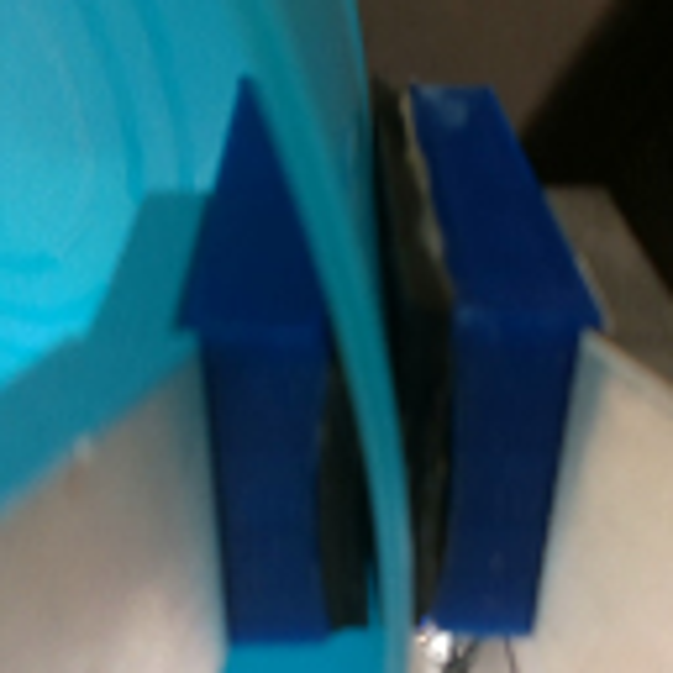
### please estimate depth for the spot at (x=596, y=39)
about 66.6 centimeters

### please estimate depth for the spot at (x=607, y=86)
about 67.5 centimeters

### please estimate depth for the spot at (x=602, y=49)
about 66.8 centimeters

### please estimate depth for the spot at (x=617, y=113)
about 68.8 centimeters

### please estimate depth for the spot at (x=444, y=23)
about 61.8 centimeters

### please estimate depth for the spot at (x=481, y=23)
about 62.7 centimeters

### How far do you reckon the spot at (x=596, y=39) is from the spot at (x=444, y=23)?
about 16.9 centimeters

